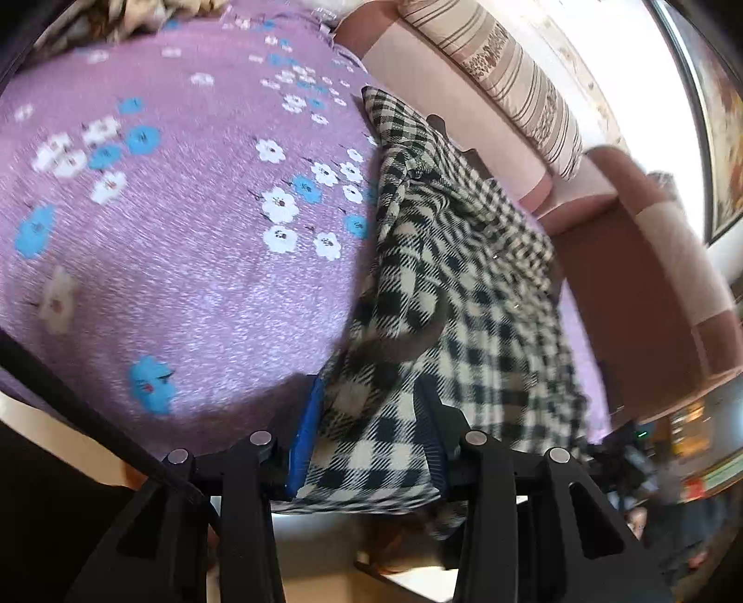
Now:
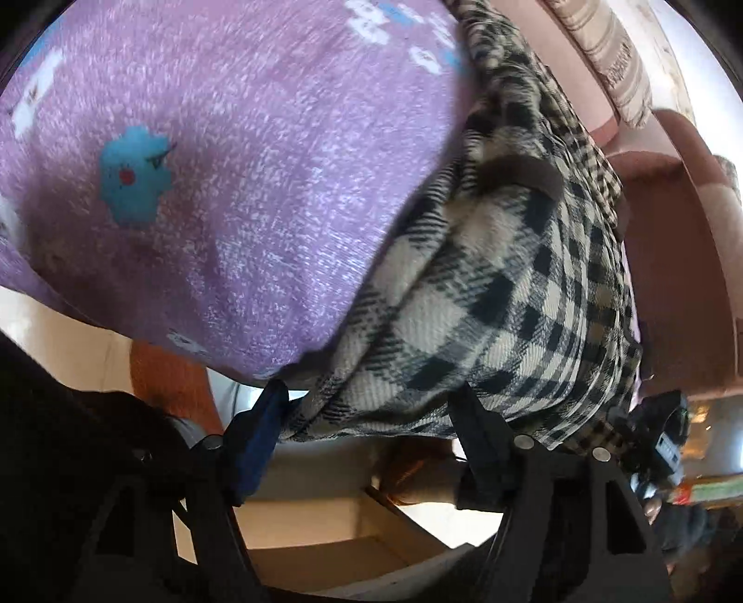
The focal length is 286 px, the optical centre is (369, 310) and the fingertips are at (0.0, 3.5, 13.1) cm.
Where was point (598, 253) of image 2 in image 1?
[507, 347]
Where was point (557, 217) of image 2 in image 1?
[450, 340]
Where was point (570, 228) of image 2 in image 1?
[469, 341]
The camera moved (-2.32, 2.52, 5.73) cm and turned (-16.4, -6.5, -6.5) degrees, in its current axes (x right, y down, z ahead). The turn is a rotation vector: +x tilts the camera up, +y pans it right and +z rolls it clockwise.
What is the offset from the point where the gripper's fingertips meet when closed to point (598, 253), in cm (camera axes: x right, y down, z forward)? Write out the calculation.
In image 1: (507, 347)
Lens distortion: too large to triangulate
Depth: about 16.3 cm
Right of the camera: about 17.5 cm
Down from the camera: about -4.3 cm
Offset = (right, down, depth) - fingertips = (17.5, -4.3, 16.3) - (0.0, 3.5, 13.1) = (17.5, -7.8, 3.2) cm
Is that point where the fingertips would close? no
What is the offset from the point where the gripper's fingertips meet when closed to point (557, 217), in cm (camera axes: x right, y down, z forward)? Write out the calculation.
In image 1: (450, 340)
Lens distortion: too large to triangulate
Depth: about 12.6 cm
Right of the camera: about 10.4 cm
Down from the camera: about -5.1 cm
Offset = (right, down, depth) - fingertips = (10.4, -5.1, 12.6) - (0.0, 3.5, 13.1) = (10.4, -8.6, -0.5) cm
Is that point where the fingertips would close? no
